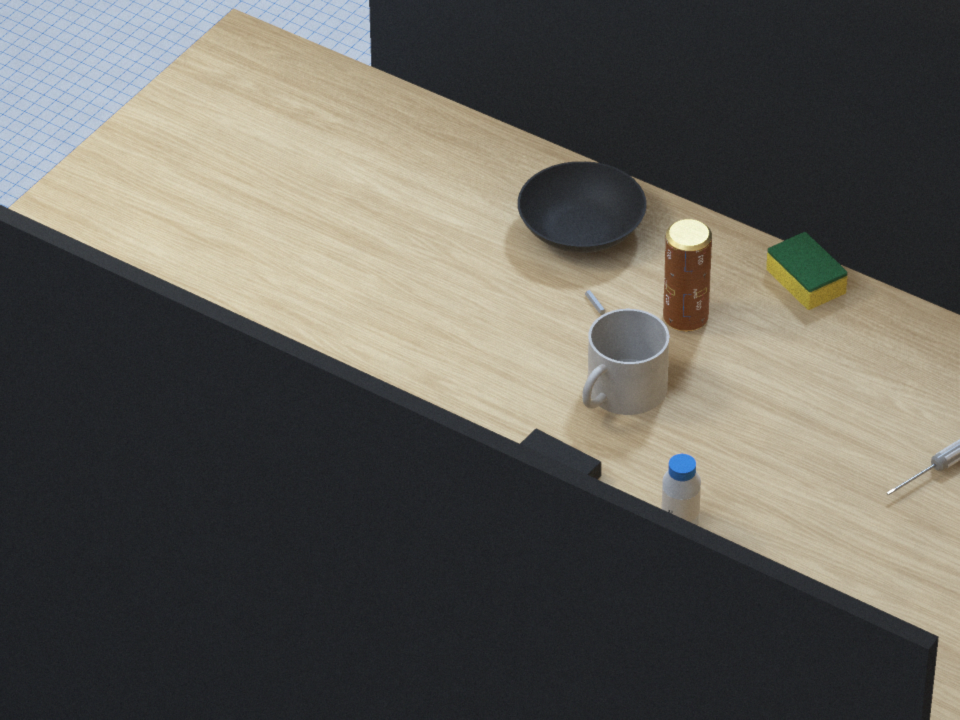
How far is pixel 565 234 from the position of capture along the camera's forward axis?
4793 millimetres

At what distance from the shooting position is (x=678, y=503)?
440.8cm

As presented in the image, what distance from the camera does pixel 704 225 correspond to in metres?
4.608

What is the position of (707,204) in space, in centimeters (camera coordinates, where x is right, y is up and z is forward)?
(30.0, 20.5, 530.2)

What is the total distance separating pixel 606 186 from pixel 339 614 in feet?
2.427

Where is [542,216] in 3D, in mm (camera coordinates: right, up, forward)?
(75, 172, 4810)

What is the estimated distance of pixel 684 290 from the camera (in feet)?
15.176

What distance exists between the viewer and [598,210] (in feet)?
15.827

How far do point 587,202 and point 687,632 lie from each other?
0.932 m

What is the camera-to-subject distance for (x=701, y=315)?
466.0cm

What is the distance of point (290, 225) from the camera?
15.796 ft

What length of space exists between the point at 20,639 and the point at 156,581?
31.6 cm

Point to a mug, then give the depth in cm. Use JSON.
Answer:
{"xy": [627, 362], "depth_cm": 452.2}

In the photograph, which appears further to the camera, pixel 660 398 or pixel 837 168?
pixel 837 168

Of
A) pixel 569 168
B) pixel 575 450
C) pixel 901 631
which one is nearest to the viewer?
pixel 901 631

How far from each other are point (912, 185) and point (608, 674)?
1.144m

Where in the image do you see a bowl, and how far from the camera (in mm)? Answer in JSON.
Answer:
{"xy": [581, 206], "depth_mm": 4830}

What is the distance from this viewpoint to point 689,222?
4.612 meters

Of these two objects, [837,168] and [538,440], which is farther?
[837,168]
